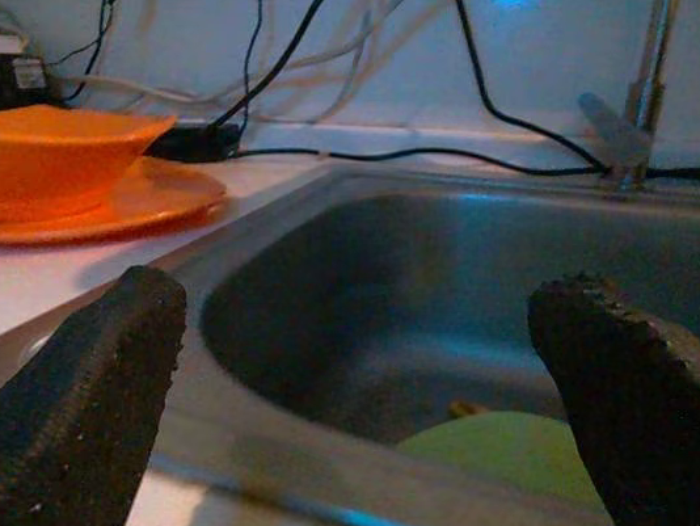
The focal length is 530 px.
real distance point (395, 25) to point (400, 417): 36.4 cm
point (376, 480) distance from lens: 13.3 cm
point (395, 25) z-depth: 50.9 cm
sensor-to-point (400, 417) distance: 43.1 cm
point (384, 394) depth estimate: 45.5 cm
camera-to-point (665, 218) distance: 42.1 cm
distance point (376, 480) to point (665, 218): 38.6 cm
